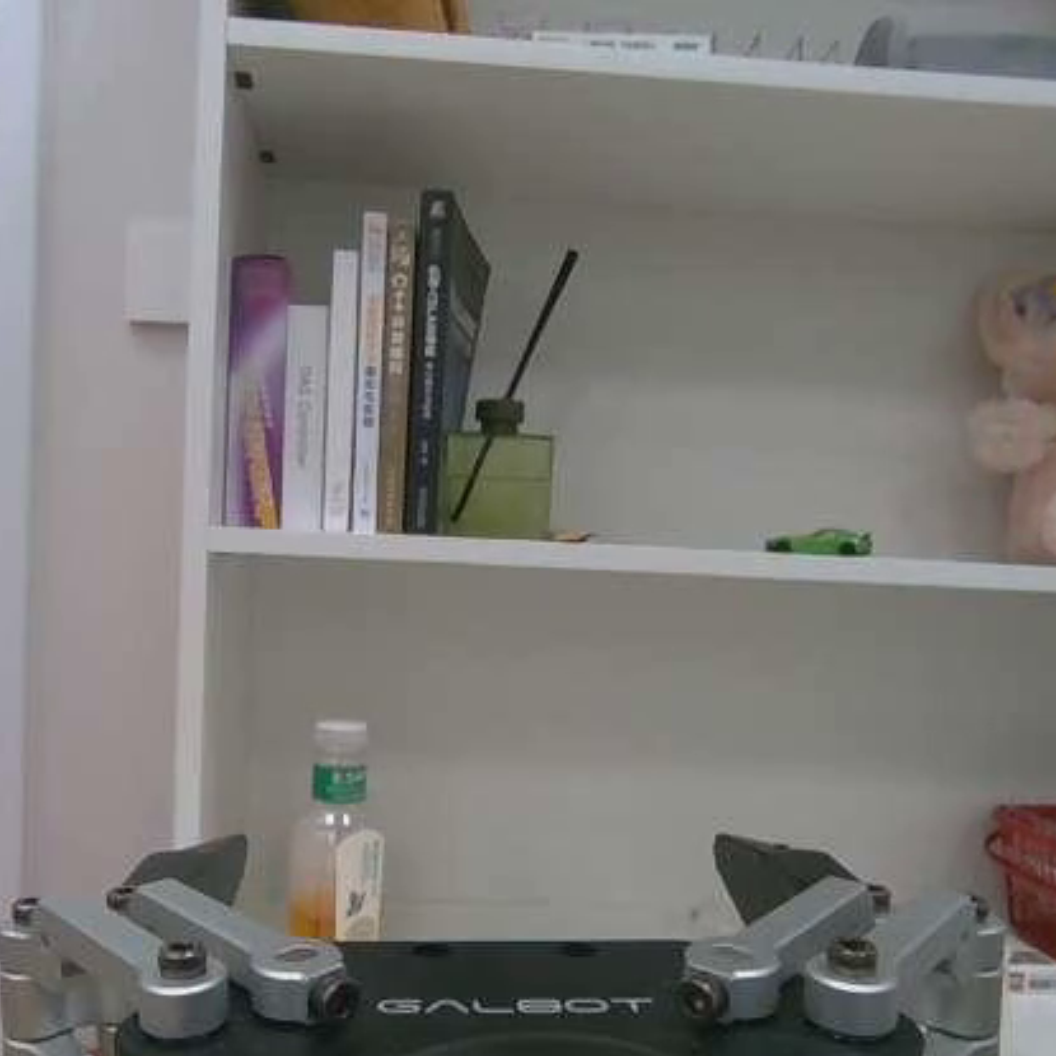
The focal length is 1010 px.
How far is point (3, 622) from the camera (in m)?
0.94
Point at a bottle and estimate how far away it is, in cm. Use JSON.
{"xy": [334, 891], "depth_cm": 72.9}
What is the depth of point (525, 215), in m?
0.93
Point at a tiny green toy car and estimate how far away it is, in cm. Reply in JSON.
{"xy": [830, 535], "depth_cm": 81.0}
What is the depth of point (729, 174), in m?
0.84
